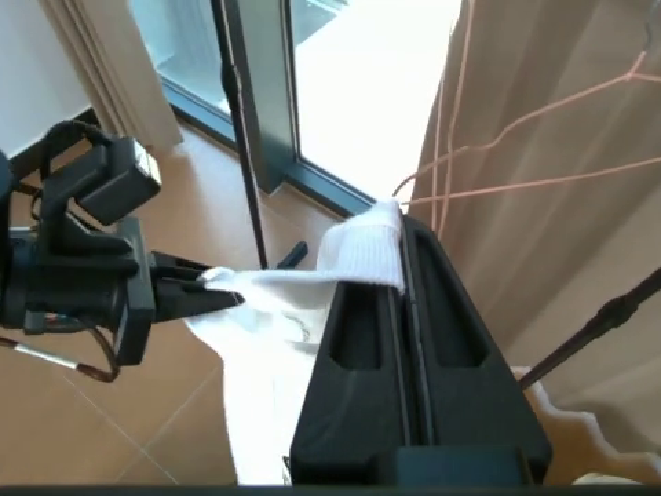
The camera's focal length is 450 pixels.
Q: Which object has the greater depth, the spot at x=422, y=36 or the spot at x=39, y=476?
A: I think the spot at x=39, y=476.
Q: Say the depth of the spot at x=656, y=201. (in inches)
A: About 25.4 inches.
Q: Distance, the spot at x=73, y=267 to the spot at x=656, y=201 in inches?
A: Approximately 29.6 inches.
